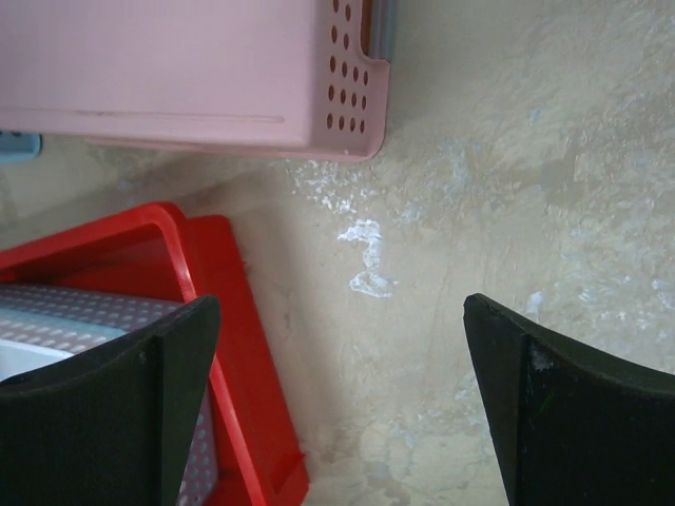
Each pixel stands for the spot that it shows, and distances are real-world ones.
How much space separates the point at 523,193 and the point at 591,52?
0.08 metres

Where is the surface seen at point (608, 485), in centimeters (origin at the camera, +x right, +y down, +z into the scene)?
(4.5, 3.9, 7.0)

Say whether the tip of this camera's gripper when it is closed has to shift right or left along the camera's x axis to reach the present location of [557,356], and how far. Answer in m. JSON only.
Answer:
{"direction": "right", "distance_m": 0.046}

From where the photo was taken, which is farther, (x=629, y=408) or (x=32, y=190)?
(x=32, y=190)

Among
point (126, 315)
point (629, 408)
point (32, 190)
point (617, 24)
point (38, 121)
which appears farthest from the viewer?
point (32, 190)

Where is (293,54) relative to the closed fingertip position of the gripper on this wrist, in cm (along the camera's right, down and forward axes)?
(-2.4, -11.6, 5.3)

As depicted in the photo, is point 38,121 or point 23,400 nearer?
point 23,400

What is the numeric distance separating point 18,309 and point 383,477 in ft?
1.07

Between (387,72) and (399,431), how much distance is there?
26.8cm

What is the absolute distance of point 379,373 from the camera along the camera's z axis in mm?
325

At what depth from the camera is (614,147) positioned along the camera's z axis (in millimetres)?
235

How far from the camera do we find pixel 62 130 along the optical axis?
0.899 feet

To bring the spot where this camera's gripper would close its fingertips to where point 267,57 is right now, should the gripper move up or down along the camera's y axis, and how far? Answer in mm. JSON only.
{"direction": "up", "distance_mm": 118}

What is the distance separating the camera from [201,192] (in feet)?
1.13

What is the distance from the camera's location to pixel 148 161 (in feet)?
1.18

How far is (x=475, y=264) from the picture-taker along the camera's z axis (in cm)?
27.9

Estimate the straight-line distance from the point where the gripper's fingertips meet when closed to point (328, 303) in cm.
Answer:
17.8

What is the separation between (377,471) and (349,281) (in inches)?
6.60

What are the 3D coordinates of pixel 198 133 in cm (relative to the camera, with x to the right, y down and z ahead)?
(-8.2, -7.1, 23.3)

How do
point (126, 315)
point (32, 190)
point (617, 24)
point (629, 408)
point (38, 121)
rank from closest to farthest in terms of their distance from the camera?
1. point (629, 408)
2. point (617, 24)
3. point (38, 121)
4. point (126, 315)
5. point (32, 190)

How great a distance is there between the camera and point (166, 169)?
0.35 m

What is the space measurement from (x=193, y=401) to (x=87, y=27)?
0.24 metres

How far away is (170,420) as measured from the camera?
11.0cm

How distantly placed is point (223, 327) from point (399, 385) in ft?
0.46

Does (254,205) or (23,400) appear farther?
(254,205)

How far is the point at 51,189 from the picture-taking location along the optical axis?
41.2cm

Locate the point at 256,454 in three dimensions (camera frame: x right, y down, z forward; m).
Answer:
(-0.062, 0.139, 0.292)
